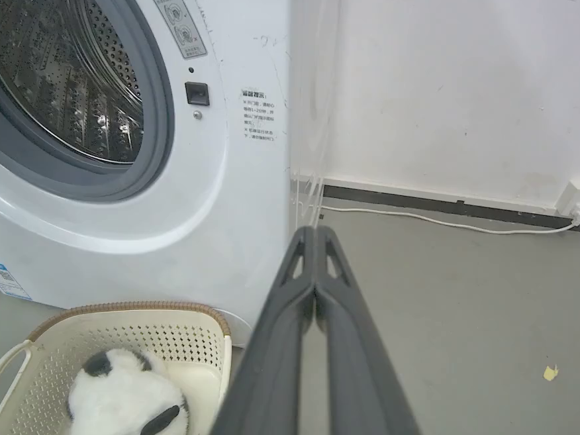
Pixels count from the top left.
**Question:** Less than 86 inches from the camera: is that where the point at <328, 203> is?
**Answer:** Yes.

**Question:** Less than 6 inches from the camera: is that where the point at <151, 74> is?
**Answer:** No.

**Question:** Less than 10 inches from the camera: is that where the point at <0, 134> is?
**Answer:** No.

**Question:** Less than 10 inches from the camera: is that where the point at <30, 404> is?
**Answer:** No.

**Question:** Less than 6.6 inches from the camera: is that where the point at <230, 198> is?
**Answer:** No.

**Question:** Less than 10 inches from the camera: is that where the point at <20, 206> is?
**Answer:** No.

